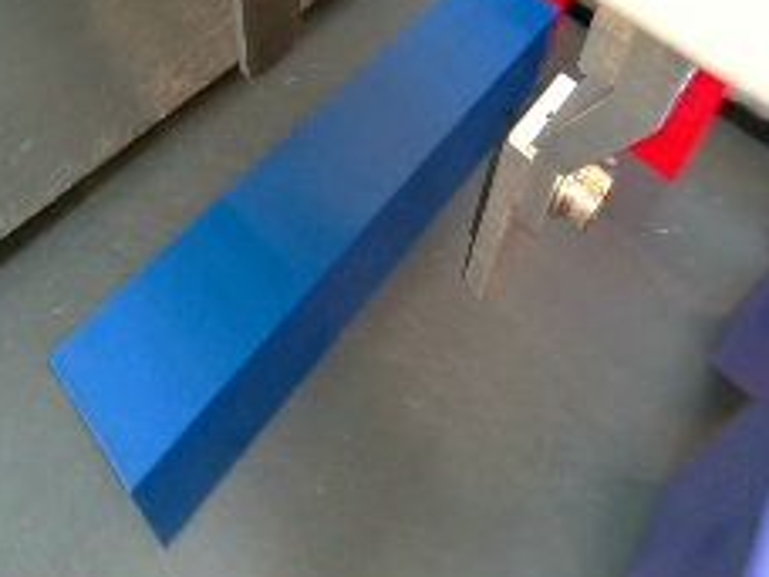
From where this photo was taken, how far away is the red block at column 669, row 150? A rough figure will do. 21 centimetres
